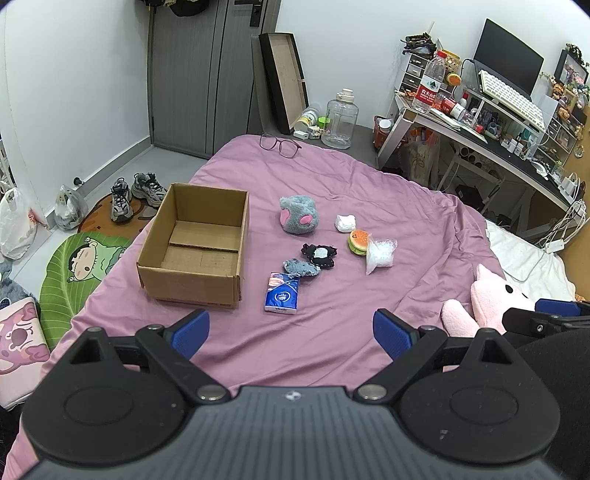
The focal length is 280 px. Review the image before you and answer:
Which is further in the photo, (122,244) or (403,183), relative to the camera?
(122,244)

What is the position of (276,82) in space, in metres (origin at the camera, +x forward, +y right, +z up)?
(0.869, -0.056, 0.593)

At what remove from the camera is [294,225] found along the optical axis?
554mm

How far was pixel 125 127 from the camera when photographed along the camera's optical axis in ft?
4.321

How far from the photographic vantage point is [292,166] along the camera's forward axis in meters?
0.753

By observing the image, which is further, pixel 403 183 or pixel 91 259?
pixel 91 259

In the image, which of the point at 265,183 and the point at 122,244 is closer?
the point at 265,183

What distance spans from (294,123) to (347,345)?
911 millimetres

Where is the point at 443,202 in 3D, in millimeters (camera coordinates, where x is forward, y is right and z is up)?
(768, 478, 139)

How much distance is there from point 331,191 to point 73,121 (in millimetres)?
1303

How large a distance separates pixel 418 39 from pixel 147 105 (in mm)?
1572

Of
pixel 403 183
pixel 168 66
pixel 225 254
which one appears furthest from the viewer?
pixel 168 66

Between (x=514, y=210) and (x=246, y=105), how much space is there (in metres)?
1.599

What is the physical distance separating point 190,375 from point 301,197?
539mm

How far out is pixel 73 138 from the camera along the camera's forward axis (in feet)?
3.204

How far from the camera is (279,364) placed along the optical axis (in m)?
0.382

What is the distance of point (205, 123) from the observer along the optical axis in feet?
4.736

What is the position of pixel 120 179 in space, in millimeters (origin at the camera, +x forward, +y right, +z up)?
(1123, -840, 325)

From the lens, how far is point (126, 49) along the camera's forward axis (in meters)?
1.006

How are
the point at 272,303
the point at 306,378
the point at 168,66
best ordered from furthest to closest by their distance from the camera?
the point at 168,66 > the point at 272,303 > the point at 306,378

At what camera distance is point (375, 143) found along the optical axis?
1.042m

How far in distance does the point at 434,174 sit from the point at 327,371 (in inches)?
41.80

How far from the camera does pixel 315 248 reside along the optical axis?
21.43 inches
